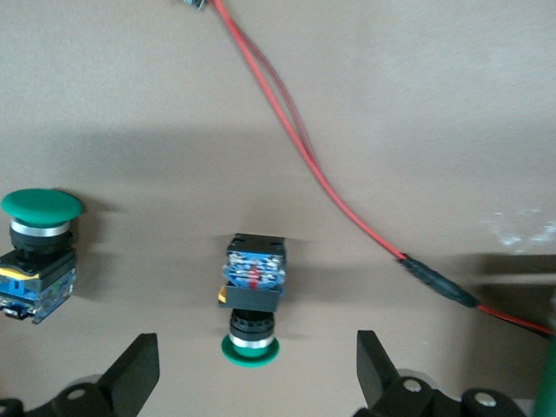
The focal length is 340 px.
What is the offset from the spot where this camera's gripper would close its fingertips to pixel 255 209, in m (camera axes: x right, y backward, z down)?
(-0.005, -0.051, -0.064)

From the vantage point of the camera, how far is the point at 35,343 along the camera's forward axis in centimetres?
25.6

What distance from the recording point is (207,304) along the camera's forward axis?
23.8cm

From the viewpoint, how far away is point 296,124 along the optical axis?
19.8 cm

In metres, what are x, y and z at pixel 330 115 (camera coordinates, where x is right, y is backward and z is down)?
(0.029, -0.195, -0.056)

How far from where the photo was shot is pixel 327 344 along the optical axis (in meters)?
0.242

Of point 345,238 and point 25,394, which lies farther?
point 25,394

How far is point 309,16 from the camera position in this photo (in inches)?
7.10

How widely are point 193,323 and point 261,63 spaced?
0.181 metres

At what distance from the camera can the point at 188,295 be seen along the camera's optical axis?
23.6cm

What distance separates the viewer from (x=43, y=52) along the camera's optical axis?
0.193 metres

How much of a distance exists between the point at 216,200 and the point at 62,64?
0.118 metres

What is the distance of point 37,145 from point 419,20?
0.237 meters

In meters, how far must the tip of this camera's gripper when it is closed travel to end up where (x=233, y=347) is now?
0.064

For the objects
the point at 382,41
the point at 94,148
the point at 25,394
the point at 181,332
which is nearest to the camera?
the point at 382,41

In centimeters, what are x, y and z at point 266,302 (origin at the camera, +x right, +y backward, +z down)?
(-0.9, -20.4, 5.5)

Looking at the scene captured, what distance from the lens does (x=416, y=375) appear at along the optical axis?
9.68 inches

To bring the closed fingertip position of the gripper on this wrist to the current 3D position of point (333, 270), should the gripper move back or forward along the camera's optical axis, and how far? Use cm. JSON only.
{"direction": "forward", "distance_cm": 6.0}

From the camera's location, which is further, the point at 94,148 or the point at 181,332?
the point at 181,332

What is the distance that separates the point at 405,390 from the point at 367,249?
0.122 meters

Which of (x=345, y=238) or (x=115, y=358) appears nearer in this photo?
(x=345, y=238)

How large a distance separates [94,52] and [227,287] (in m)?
0.156

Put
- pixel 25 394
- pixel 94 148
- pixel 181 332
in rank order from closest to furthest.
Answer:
pixel 94 148, pixel 181 332, pixel 25 394

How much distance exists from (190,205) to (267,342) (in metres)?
0.100

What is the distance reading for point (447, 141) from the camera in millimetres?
196

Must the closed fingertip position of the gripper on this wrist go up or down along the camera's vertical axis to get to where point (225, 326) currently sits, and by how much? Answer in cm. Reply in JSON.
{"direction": "down", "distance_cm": 2.0}

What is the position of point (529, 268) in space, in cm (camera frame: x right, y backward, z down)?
(16.1, -21.6, 3.7)
